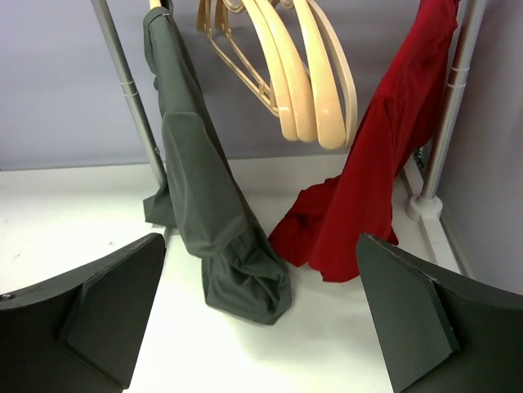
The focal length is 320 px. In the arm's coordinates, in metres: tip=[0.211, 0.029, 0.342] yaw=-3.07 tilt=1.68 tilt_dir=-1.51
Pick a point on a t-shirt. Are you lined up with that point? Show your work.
T-shirt: at (368, 173)
Where the gripper would land if lowered straight down: below the picture
Gap right in the picture ≈ 0.091 m
Gap up in the picture ≈ 0.141 m
Picture right, in the arm's axes = (cos(yaw), sin(yaw)) = (cos(-3.07), sin(-3.07)) = (-0.997, -0.072)
Picture up, in the arm's axes = (-sin(yaw), cos(yaw)) = (0.072, -0.997)
Move = gap right × picture right + gap up × picture up = 0.091 × (-0.997, -0.072) + 0.141 × (0.072, -0.997) = (-0.081, -0.147) m
Goal = tip + move = (0.211, 0.029) + (-0.081, -0.147) = (0.130, -0.118) m
Length of the move = √((-0.081)² + (-0.147)²) = 0.168 m
Lined up (within 0.02 m)? 0.168 ≥ 0.02, so no
